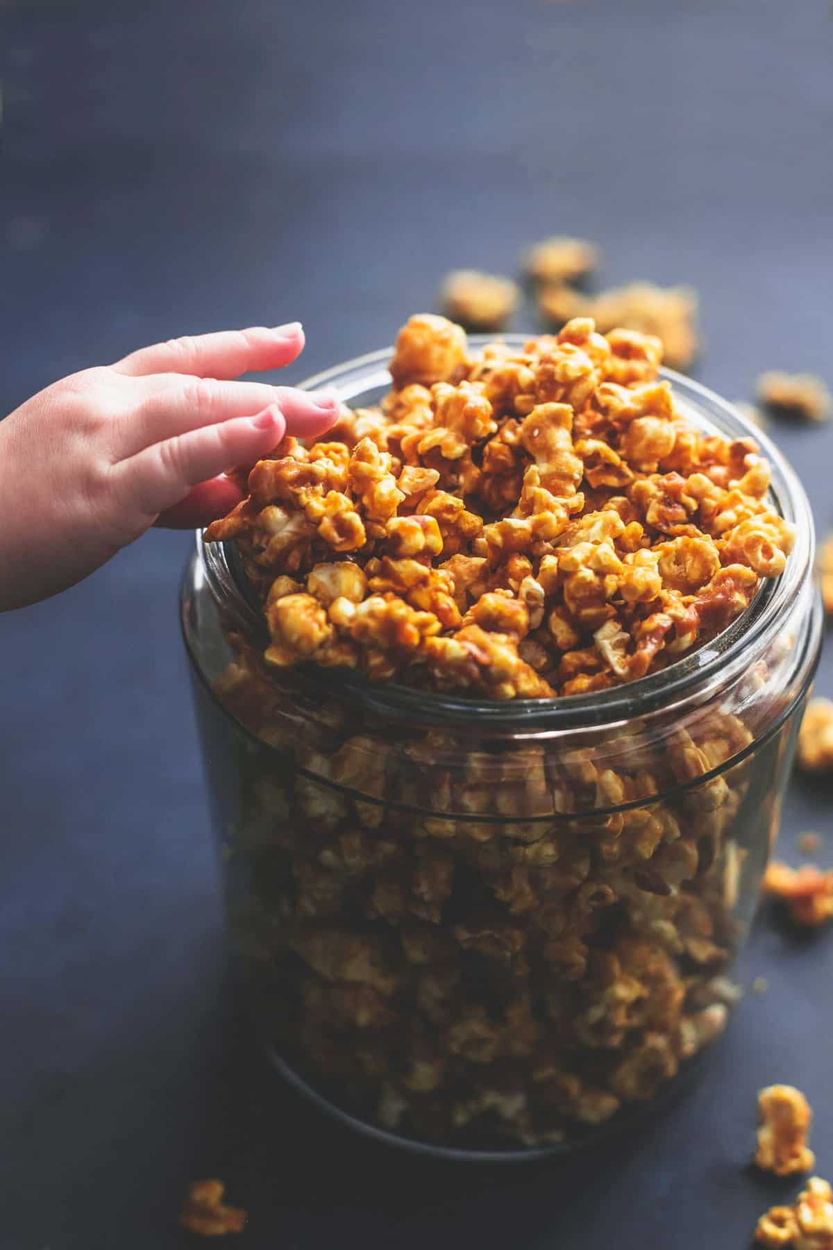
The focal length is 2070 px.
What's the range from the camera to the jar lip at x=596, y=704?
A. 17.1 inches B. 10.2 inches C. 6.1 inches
A. 17.1 inches
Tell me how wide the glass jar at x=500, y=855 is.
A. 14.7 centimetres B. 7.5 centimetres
A. 14.7 centimetres
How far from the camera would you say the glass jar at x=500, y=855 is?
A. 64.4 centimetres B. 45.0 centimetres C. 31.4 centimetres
B. 45.0 centimetres
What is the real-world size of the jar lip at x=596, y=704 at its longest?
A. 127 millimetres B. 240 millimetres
A. 127 millimetres
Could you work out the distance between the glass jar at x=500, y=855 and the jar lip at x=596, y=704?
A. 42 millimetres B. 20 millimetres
A. 42 millimetres
